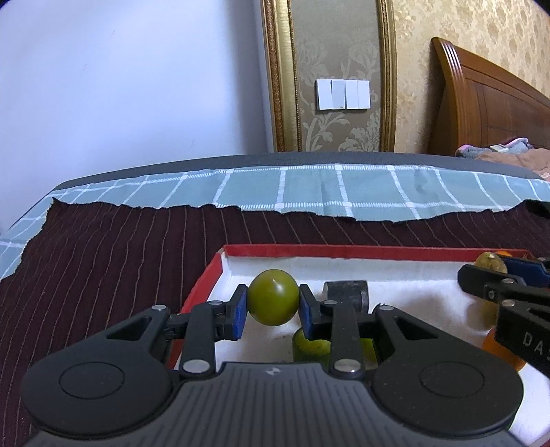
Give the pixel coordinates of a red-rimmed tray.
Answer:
[344, 250]

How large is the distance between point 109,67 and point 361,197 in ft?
2.55

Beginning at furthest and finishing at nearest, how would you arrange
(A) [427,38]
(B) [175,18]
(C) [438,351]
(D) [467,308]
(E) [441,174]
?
1. (A) [427,38]
2. (B) [175,18]
3. (E) [441,174]
4. (D) [467,308]
5. (C) [438,351]

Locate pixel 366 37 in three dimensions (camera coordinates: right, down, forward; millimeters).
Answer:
(277, -562, 568)

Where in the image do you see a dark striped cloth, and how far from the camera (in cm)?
[103,261], 26.0 cm

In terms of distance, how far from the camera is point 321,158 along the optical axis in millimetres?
446

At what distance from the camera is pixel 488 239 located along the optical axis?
9.13 inches

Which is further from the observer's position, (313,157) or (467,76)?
(467,76)

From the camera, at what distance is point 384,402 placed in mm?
44

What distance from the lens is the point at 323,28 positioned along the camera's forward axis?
54.0 cm

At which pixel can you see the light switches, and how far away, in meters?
[343,95], 0.650 meters

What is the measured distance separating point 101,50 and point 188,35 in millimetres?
279

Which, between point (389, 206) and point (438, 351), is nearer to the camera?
point (438, 351)

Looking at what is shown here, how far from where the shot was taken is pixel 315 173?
0.40 meters

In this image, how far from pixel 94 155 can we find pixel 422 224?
89.4 centimetres

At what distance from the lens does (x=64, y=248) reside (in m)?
0.28

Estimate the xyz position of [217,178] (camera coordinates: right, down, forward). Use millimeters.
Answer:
(-92, -82, 415)

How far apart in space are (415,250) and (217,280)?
167 millimetres

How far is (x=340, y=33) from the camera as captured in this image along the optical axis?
1.820 feet

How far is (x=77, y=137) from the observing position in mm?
622
